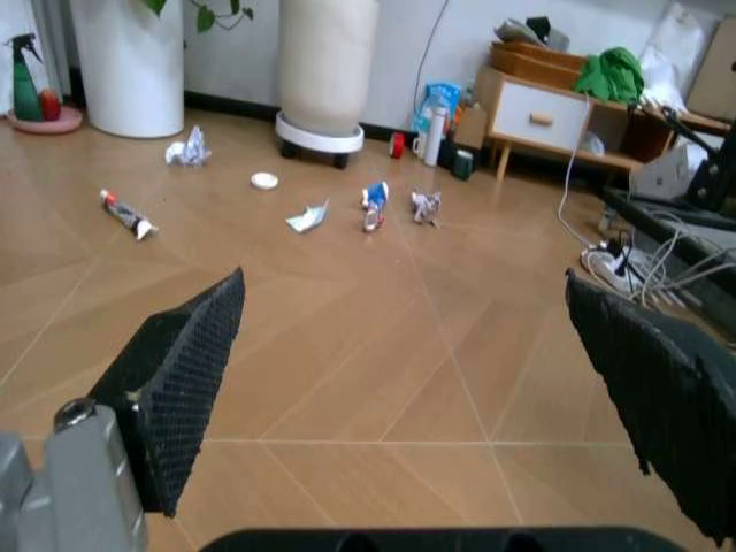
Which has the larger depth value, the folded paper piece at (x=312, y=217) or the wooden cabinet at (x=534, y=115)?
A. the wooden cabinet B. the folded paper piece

A

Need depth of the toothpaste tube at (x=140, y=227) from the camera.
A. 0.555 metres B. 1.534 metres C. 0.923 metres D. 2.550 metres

C

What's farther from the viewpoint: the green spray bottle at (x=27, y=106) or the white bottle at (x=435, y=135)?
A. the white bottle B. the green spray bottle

A

